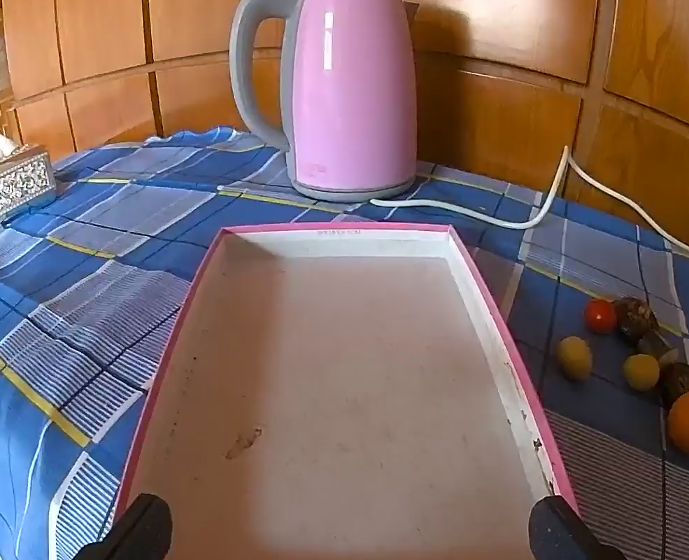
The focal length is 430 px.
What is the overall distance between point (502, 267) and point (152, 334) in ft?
0.92

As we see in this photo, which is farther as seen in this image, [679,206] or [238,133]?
[238,133]

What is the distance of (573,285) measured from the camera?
1.114ft

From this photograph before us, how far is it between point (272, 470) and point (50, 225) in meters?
0.49

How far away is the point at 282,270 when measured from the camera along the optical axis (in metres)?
0.33

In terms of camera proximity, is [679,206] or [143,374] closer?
[143,374]

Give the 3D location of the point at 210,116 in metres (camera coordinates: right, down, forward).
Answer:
(-0.245, -0.315, 0.740)

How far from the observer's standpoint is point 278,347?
0.849ft

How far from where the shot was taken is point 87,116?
87.7 cm

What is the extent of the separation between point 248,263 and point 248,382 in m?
0.13

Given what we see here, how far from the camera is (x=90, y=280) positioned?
346 millimetres

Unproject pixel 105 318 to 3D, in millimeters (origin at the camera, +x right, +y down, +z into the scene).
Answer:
(-179, 22, 287)

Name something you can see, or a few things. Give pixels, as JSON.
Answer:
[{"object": "bare pink tray", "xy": [492, 296]}]

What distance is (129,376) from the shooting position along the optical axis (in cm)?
23.9

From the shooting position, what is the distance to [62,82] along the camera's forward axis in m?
0.86

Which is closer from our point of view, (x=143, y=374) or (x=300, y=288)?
(x=143, y=374)

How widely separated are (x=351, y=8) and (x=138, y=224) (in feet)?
1.03

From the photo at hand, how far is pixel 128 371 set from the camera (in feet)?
0.80
